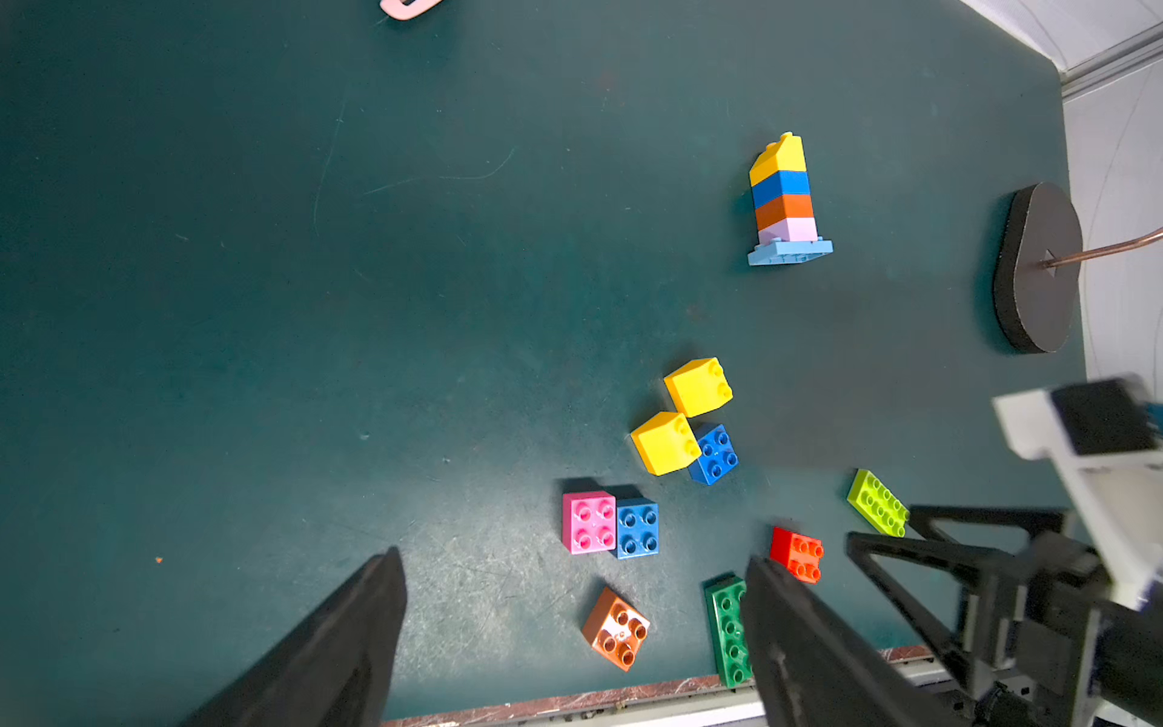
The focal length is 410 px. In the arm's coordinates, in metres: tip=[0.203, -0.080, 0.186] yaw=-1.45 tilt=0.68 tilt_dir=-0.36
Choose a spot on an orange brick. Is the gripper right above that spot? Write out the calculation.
Orange brick: at (616, 628)
Going straight down, the gripper lands at: (480, 475)
Gap right in the picture ~ 0.087 m
Gap up in the picture ~ -0.094 m
Picture right, in the arm's axes = (cos(yaw), sin(yaw)) = (cos(-1.45), sin(-1.45)) = (0.121, -0.993)
Picture up, in the arm's axes = (-sin(yaw), cos(yaw)) = (0.993, 0.121)
Move = gap right * picture right + gap up * picture up = 0.087 * (0.121, -0.993) + (-0.094) * (0.993, 0.121) = (-0.083, -0.098) m
Target = tip + move = (0.203, -0.080) + (-0.083, -0.098) = (0.120, -0.178) m
Length of the move = sqrt((-0.083)**2 + (-0.098)**2) = 0.128 m
Lined up (within 0.02 m)? 0.128 >= 0.02, so no
